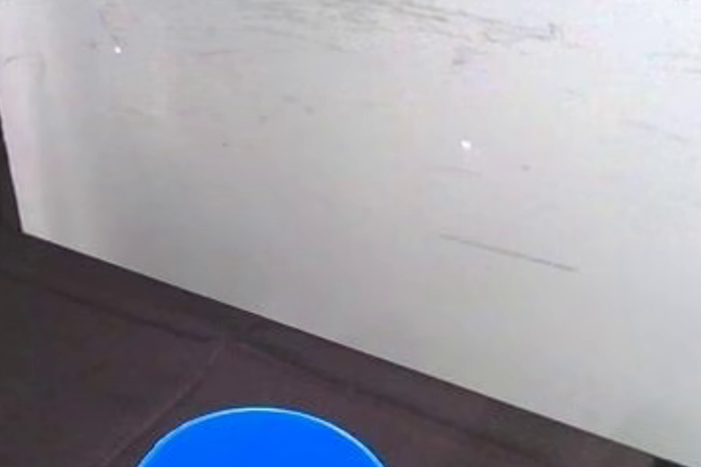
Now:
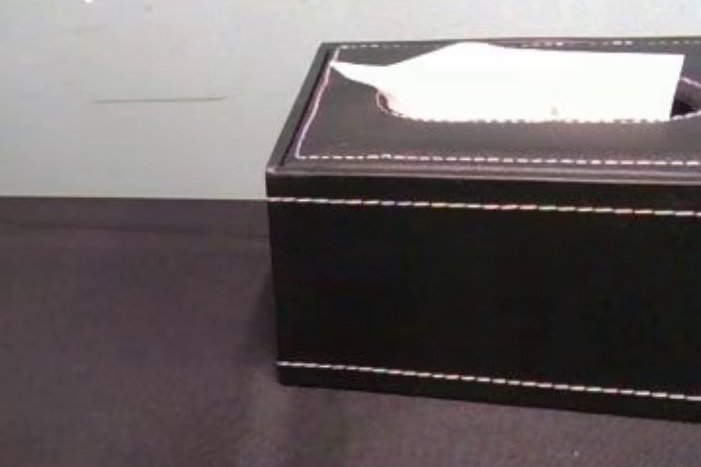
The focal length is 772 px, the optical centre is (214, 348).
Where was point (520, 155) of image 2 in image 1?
out of view
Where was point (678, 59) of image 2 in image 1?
out of view
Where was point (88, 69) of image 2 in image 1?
[443, 205]
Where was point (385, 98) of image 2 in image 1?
out of view
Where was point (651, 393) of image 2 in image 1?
out of view
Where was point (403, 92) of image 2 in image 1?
out of view
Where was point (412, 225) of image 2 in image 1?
out of view
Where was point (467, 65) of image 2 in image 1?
out of view
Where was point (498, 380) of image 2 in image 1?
out of view
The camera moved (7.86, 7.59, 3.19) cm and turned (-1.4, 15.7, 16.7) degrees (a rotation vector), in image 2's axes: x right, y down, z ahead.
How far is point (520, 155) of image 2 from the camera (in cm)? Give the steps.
Match in image 1: out of view, so can't triangulate
Depth ~ 24.4 cm
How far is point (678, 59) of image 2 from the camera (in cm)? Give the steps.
Match in image 1: out of view, so can't triangulate
Depth ~ 25.0 cm
